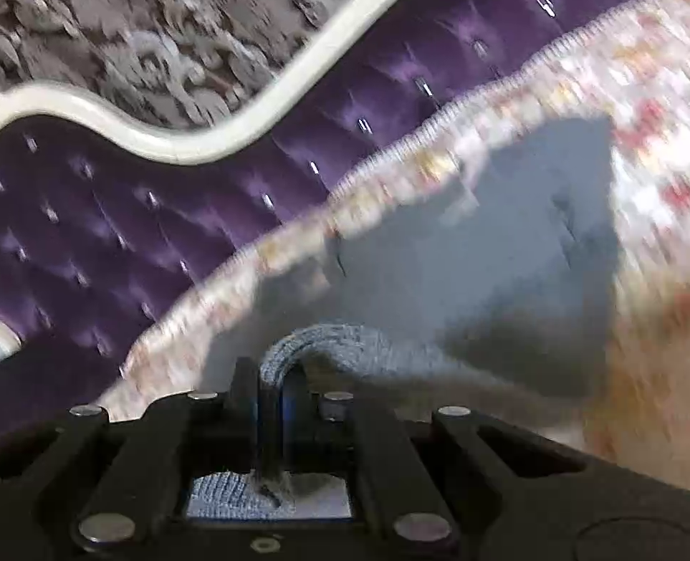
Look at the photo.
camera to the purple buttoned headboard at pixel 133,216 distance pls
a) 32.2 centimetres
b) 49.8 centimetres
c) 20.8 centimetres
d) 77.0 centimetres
d) 77.0 centimetres
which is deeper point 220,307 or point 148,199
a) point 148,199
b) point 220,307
a) point 148,199
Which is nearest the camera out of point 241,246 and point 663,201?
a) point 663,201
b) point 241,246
a) point 663,201
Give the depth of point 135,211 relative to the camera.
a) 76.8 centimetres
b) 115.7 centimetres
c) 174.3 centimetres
a) 76.8 centimetres
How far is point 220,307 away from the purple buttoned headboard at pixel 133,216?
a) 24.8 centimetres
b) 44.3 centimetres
a) 24.8 centimetres
